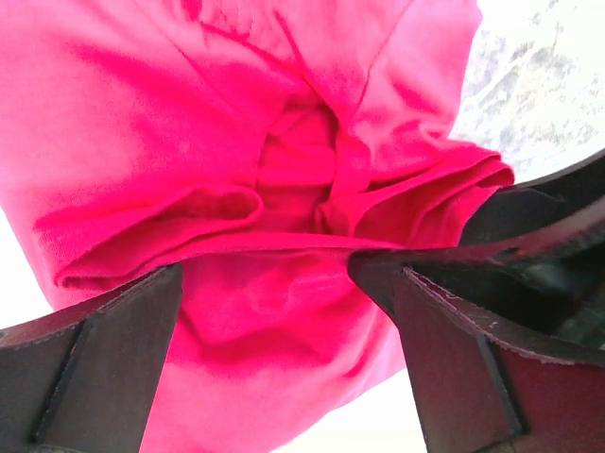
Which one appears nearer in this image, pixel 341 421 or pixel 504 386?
pixel 504 386

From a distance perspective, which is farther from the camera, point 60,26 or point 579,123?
point 579,123

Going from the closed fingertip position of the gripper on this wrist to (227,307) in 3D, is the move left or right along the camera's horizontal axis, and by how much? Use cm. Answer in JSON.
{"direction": "left", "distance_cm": 2.8}

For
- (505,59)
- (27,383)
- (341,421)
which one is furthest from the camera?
(341,421)

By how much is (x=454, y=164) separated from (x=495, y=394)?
5.55 inches

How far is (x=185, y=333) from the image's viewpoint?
0.546 ft

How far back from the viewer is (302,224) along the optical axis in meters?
0.188

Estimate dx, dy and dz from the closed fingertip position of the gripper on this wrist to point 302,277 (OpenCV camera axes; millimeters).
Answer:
(6, 6, 32)

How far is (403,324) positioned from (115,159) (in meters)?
0.122

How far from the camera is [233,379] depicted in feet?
0.569

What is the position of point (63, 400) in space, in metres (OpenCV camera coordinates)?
(-0.050, 0.036, 0.076)

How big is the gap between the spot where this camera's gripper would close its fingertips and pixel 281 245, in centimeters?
1.2

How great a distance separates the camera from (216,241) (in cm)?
14.7

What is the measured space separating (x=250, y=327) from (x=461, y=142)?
152 mm

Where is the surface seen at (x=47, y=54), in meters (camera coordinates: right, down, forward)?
(-0.085, -0.059, 0.123)

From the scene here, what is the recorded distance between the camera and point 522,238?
0.384 ft

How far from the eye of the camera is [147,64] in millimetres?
132

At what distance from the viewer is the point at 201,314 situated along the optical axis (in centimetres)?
16.6

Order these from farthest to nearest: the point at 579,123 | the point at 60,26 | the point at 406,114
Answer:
the point at 579,123 → the point at 406,114 → the point at 60,26

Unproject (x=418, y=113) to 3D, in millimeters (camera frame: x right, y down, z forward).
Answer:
(63, -62, 197)

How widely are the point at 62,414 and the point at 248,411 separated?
4.80 inches

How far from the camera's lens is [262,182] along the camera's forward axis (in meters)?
0.169

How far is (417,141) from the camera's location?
0.193 m

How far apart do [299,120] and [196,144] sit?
50mm

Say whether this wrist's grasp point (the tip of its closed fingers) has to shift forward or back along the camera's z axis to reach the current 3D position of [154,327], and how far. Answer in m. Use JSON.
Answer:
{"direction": "back", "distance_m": 0.027}

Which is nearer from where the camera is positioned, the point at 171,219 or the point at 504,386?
the point at 504,386

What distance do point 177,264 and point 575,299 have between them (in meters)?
0.133
